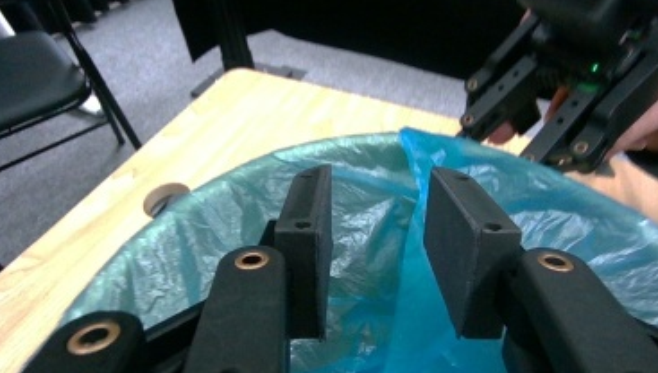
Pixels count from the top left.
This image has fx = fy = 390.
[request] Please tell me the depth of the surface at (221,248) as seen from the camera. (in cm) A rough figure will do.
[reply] 15 centimeters
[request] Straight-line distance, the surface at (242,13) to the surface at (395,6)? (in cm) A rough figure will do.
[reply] 59 centimeters
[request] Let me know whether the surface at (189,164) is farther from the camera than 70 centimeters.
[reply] no
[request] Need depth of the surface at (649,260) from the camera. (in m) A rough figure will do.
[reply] 0.13 meters
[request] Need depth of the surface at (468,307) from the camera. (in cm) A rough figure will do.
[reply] 8 centimeters
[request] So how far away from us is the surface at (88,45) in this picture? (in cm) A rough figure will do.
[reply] 191 centimeters
